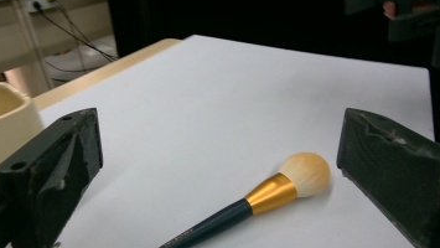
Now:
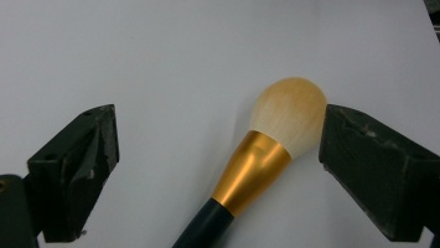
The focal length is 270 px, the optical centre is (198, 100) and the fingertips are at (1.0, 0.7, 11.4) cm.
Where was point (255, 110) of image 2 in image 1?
[281, 164]
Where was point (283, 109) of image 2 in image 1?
[297, 164]
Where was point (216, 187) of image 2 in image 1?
[248, 193]
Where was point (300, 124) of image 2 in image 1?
[306, 174]
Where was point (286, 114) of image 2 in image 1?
[299, 167]
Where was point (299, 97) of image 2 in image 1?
[309, 161]
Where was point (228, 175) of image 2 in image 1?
[257, 189]
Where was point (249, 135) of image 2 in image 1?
[275, 174]
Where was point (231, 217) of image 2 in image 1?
[250, 213]
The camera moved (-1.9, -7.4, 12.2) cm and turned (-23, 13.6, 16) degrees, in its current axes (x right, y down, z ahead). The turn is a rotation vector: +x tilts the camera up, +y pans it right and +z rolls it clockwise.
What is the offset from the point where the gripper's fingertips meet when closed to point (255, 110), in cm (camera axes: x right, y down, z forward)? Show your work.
Match in image 1: (281, 164)
Lens distortion: small
Corrected for the turn = (281, 164) rotated by (23, -13.6, -16) degrees = (213, 39)
Disparity in y = 39 - 110 = -71 px
Pixels from centre = 39 - 100 = -61 px
Depth = (focal length * move down - pixels from centre * move ahead) / disparity = (270 * (-7.4) - (-61) * 12.2) / (-71) = (-1998 - (-744.2)) / (-71) = -1253.8 / (-71) = 17.7 cm
Right of the camera = (x - centre x) * depth / focal length = (255 - 198) * 17.7 / 270 = 3.7 cm
Down from the camera = (y - centre y) * depth / focal length = (110 - 100) * 17.7 / 270 = 0.7 cm
From the fingertips = (right, down, depth) - fingertips = (3.7, 0.7, 17.7) - (1.0, 0.7, 11.4) = (2.7, 0.0, 6.3) cm
Would the fingertips close on that exact spot? no
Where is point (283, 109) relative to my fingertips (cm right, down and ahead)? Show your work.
Match in image 1: (297, 164)
Lens distortion: small
Corrected for the turn = (297, 164) rotated by (23, -13.6, -16) degrees = (227, 35)
Disparity in y = 35 - 109 = -74 px
Pixels from centre = 35 - 100 = -65 px
Depth = (focal length * move down - pixels from centre * move ahead) / disparity = (270 * (-7.4) - (-65) * 12.2) / (-74) = (-1998 - (-793)) / (-74) = -1205 / (-74) = 16.3 cm
Right of the camera = (x - centre x) * depth / focal length = (283 - 198) * 16.3 / 270 = 5.1 cm
Down from the camera = (y - centre y) * depth / focal length = (109 - 100) * 16.3 / 270 = 0.5 cm
From the fingertips = (right, down, depth) - fingertips = (5.1, 0.5, 16.3) - (1.0, 0.7, 11.4) = (4.1, -0.2, 4.9) cm
Would the fingertips close on that exact spot? no
